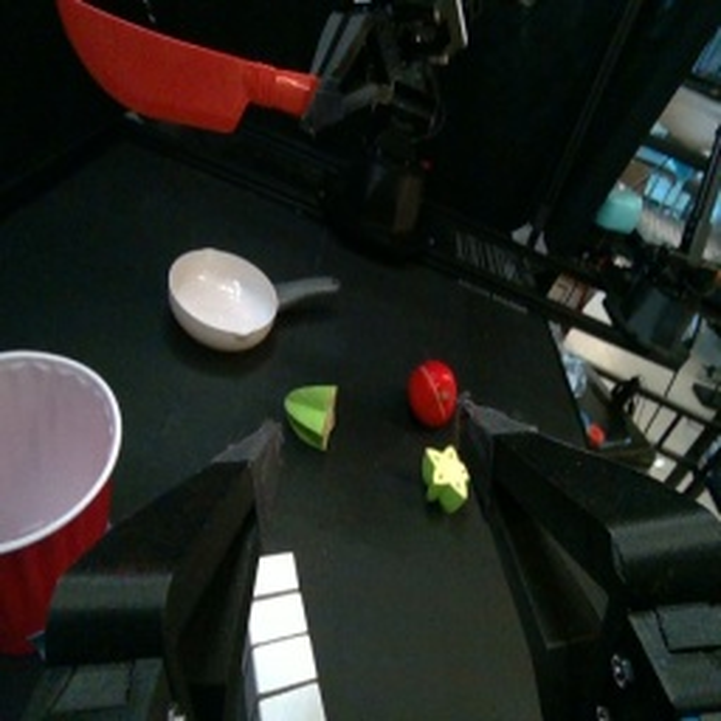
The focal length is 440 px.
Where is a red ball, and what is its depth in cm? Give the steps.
Position in the image: (432, 387)
Edge pixels: (409, 394), (454, 394)
Size in the image = 454 - 409 = 45 px
Actual size ≈ 5.0 cm
Distance from the camera = focal length · actual size / size in the image = 440 · 5.0 / 45 = 48.9 cm
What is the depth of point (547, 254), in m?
0.945
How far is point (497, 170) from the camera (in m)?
0.894
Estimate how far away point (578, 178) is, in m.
0.872
